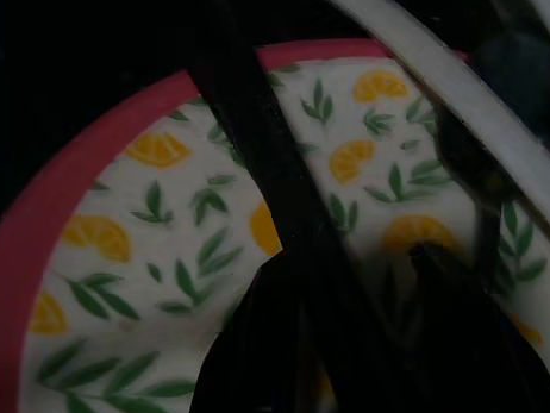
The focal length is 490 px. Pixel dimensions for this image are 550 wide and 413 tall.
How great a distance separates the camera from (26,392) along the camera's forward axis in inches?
4.18

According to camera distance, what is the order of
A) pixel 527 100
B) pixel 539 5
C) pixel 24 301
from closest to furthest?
pixel 24 301, pixel 527 100, pixel 539 5

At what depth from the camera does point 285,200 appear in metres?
0.124

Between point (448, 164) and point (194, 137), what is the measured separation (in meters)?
0.079

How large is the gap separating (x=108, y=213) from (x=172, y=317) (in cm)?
3.3

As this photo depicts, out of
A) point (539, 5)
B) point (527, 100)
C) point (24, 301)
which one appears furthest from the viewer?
point (539, 5)

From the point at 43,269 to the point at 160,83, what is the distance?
0.205 ft

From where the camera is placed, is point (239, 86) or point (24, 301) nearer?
point (24, 301)

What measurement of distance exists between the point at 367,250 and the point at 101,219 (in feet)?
0.227

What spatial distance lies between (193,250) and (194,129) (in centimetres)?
3.9

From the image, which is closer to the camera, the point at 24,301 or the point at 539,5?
the point at 24,301

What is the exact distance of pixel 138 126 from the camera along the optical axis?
15.0cm

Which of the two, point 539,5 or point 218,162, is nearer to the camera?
point 218,162

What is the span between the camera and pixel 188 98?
144mm

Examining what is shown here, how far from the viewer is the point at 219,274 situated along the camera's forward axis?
0.128 meters

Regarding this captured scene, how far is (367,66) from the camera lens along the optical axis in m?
0.168

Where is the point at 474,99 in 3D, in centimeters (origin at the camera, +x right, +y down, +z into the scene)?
(5.6, -3.0, 13.2)

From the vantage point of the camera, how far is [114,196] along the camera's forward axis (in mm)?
135

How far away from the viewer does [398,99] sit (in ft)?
0.535

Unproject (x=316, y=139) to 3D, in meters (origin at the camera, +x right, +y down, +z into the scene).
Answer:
(0.013, -0.021, 0.153)

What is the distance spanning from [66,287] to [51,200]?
2.5 centimetres

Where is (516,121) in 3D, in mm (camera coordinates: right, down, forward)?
(66, -23, 128)

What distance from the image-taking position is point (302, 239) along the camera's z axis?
114 mm
